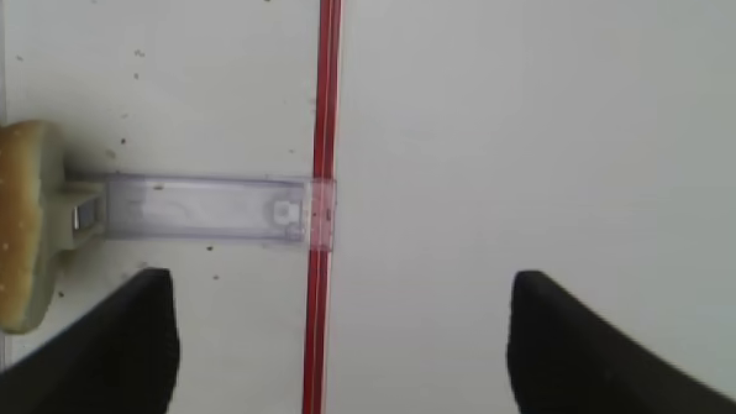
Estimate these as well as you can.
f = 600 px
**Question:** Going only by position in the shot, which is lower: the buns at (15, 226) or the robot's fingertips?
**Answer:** In the shot, the robot's fingertips appear lower than the buns at (15, 226).

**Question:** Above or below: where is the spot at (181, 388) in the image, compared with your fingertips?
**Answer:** In the image, the spot at (181, 388) is below the fingertips.

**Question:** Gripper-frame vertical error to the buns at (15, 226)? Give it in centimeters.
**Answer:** Move 3.3 centimeters down.

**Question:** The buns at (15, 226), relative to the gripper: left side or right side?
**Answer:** I'd say left.

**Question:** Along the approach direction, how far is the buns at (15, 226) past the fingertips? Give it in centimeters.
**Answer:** About 9.9 centimeters along the axis.

